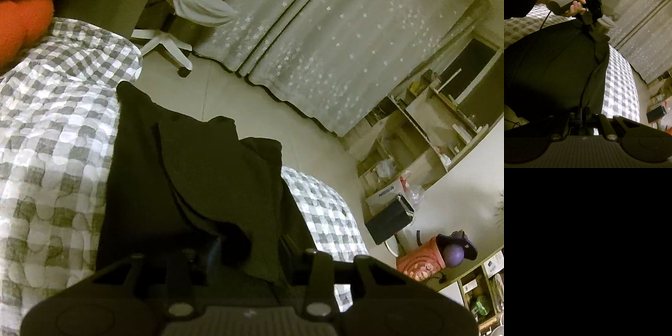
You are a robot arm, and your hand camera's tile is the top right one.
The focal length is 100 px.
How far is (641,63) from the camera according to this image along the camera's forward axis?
1.860 meters

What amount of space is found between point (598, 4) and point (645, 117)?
1560mm

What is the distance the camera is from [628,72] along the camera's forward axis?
1.482ft

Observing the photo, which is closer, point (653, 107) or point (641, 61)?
point (653, 107)

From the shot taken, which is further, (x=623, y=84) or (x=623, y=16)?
(x=623, y=16)

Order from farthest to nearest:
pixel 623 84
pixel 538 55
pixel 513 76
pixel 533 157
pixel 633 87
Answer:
pixel 633 87 > pixel 623 84 > pixel 538 55 > pixel 513 76 > pixel 533 157

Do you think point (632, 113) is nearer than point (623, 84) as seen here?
Yes

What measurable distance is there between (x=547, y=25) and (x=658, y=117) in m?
1.596

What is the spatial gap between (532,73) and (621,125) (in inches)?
5.50

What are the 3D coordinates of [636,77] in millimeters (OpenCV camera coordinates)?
(1036, -146, 1888)

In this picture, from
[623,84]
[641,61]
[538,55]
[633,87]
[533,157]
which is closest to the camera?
[533,157]

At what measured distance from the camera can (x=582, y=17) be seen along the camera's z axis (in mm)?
304

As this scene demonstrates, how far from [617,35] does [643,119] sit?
1641 mm

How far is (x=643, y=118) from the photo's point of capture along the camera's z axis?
1215 mm

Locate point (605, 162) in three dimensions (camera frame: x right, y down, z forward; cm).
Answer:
(0.9, 3.7, 3.4)

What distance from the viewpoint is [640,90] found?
1.693 metres

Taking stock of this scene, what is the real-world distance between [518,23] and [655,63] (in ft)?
7.632

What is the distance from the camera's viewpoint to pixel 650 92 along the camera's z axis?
2.019 m

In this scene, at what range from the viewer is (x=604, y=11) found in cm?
137.5

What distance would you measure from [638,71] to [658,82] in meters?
0.595

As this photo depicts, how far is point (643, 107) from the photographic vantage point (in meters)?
1.404

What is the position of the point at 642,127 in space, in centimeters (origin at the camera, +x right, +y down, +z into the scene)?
(4.5, 3.4, 6.2)

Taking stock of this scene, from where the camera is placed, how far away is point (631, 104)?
0.288m
